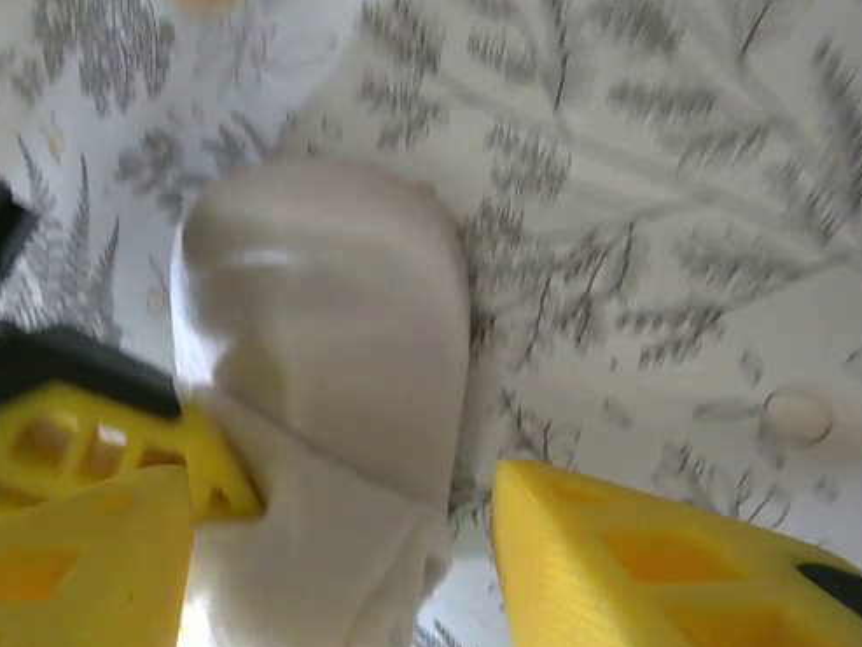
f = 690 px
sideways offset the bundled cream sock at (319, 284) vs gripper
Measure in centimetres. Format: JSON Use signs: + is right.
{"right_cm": -0.4}
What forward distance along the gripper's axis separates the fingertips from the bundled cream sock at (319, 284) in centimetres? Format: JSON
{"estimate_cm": 7.0}
